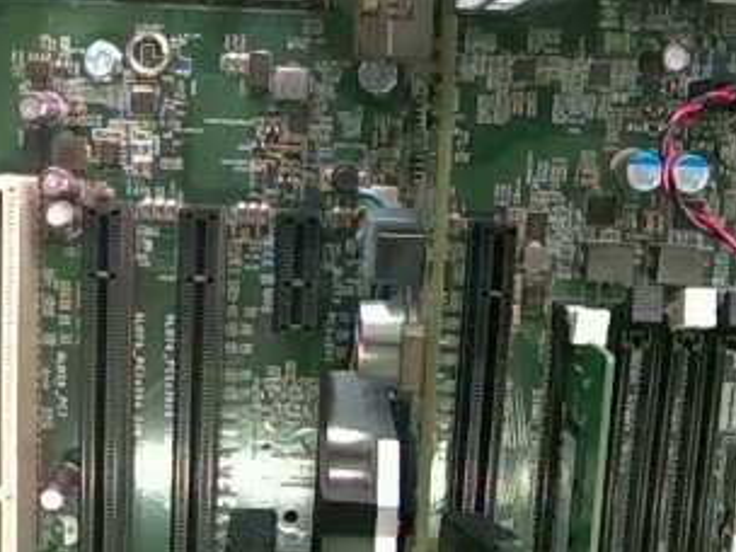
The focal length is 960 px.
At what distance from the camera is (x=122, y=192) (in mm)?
204

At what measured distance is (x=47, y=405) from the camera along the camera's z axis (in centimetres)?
20.8

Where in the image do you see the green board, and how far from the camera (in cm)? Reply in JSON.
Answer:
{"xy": [248, 250], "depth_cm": 20.6}

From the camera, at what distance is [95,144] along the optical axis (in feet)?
0.662

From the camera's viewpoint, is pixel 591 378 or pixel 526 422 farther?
pixel 526 422

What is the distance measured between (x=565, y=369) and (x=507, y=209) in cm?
3.6

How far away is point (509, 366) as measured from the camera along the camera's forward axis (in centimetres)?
21.2

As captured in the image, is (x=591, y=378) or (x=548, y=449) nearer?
(x=591, y=378)

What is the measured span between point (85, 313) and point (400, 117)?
8.0cm

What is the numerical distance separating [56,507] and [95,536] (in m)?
0.012

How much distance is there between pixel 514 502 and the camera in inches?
8.51

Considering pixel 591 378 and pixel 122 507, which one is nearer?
pixel 591 378

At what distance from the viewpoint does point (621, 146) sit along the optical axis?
0.206m

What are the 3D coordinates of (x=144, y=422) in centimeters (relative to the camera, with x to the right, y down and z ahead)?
(-5.0, 3.2, 21.1)

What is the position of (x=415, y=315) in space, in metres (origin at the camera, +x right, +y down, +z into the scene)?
(0.007, 0.006, 0.139)

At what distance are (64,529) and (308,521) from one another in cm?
5.5

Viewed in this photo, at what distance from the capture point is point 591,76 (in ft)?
0.665

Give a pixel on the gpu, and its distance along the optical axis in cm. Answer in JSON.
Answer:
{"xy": [361, 497], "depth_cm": 13.6}

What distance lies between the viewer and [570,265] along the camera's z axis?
210 mm
